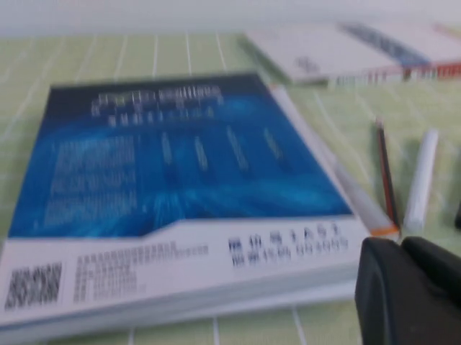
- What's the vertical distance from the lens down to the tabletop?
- 218 millimetres
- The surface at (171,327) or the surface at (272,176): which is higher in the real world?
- The surface at (272,176)
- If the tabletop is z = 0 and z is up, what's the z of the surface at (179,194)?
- 40 millimetres
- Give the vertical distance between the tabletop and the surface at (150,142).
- 40 millimetres
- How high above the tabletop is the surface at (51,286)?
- 37 millimetres
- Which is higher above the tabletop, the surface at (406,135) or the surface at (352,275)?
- The surface at (352,275)
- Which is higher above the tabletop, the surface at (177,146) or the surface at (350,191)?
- The surface at (177,146)
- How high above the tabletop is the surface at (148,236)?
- 39 millimetres
